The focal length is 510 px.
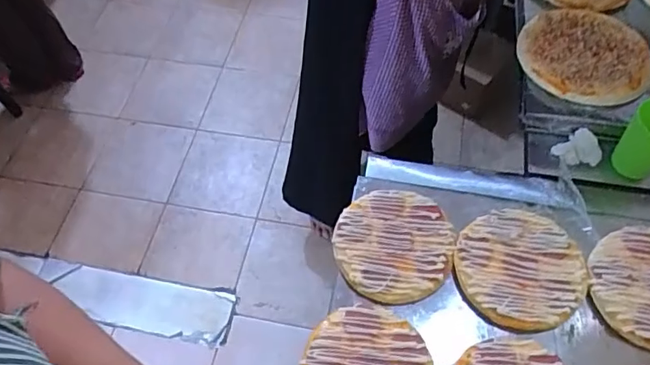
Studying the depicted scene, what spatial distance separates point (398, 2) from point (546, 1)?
0.296 m

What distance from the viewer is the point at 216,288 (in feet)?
4.777

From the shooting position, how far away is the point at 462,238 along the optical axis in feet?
2.118

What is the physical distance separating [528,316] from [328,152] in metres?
0.678

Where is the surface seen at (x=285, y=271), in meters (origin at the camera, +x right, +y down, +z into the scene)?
(-0.115, 0.262, 1.483)

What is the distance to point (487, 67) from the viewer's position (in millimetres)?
1645

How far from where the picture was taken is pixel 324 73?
1053mm

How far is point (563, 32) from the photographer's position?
846 millimetres

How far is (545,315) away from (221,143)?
1348mm

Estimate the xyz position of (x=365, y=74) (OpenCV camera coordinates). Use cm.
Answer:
(7.8, -20.7, 97.0)

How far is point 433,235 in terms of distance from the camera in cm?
65.0

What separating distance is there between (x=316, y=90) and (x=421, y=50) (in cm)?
27.7

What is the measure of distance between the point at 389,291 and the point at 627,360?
286 millimetres

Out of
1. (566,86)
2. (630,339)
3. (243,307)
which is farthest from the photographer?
(243,307)

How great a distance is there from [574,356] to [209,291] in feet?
3.516

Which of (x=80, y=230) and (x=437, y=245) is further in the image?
(x=80, y=230)

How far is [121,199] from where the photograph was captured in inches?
65.52

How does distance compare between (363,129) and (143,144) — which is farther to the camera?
(143,144)

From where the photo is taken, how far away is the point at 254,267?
4.909 feet

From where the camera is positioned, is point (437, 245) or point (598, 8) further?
point (598, 8)

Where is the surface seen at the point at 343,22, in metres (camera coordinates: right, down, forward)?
(0.033, -0.285, 0.901)

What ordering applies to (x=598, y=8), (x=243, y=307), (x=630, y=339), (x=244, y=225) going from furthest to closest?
(x=244, y=225) > (x=243, y=307) > (x=598, y=8) > (x=630, y=339)

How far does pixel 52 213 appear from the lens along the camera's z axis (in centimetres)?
169.0
